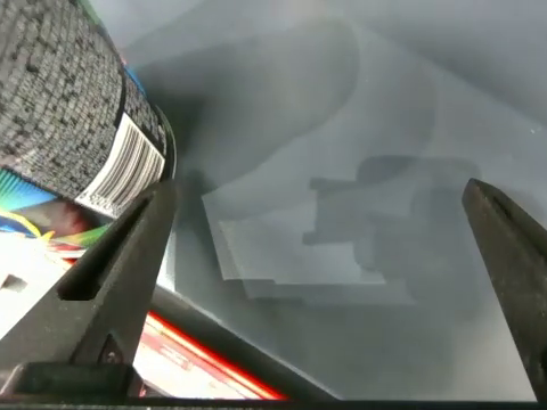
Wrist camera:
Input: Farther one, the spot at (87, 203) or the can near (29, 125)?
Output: the spot at (87, 203)
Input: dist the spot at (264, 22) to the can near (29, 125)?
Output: 118 mm
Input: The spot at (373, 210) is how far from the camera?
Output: 144 mm
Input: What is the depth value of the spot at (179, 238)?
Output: 139 mm
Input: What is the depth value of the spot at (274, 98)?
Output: 155 mm
